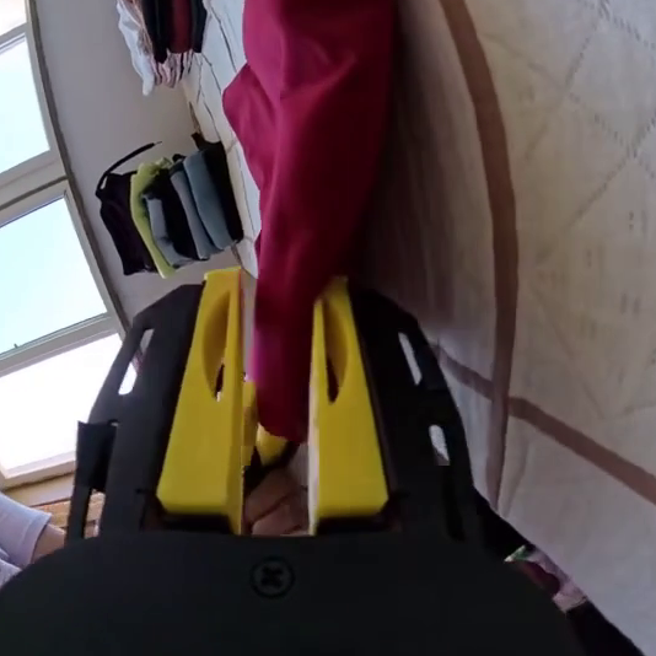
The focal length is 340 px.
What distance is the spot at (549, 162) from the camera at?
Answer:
85 millimetres
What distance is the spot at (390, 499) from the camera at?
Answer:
65 millimetres
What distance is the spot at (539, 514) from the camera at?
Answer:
147 millimetres
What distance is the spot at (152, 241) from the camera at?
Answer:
729 millimetres
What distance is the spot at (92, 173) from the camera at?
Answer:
976 millimetres
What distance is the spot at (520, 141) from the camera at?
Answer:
91 millimetres
